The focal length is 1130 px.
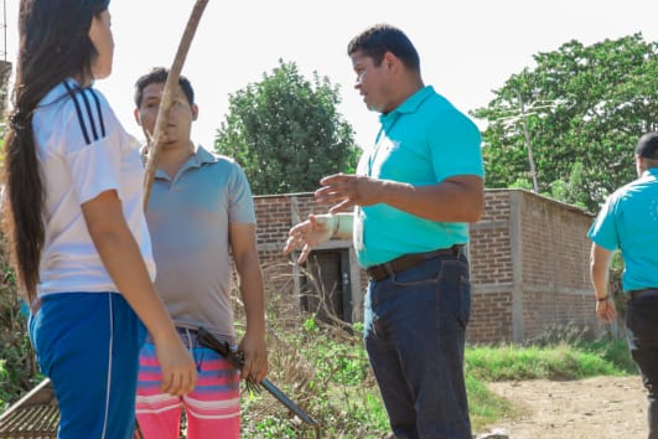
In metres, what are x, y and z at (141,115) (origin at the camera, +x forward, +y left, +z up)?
(4.61, 0.73, 0.40)

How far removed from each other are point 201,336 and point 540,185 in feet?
115

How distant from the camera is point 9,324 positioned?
7.70 meters

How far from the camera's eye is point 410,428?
435 centimetres

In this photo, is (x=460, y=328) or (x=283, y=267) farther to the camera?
(x=283, y=267)

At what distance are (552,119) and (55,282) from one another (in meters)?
37.4

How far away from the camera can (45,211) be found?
3.14 meters

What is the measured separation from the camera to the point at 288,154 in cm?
3852

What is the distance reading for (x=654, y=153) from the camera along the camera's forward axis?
20.8 feet

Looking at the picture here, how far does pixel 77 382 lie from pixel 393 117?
1.73 m

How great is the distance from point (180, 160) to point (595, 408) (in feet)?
26.0

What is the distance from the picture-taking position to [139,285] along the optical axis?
304 centimetres

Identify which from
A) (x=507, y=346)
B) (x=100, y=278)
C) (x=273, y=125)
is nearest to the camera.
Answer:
(x=100, y=278)

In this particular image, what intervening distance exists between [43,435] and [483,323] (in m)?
16.6

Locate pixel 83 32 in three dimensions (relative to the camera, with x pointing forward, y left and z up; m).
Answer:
(3.25, 0.67, 0.51)

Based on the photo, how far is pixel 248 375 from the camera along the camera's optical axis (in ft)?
14.3

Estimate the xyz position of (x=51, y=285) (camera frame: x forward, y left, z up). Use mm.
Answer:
(3128, 749, -184)

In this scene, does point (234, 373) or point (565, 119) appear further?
point (565, 119)

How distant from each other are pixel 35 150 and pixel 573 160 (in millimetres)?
35919

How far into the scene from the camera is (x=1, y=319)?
302 inches

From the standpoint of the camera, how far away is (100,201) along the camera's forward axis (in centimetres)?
302

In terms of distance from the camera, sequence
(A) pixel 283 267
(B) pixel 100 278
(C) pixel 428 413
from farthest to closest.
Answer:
(A) pixel 283 267 > (C) pixel 428 413 > (B) pixel 100 278

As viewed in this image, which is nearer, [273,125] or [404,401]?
[404,401]
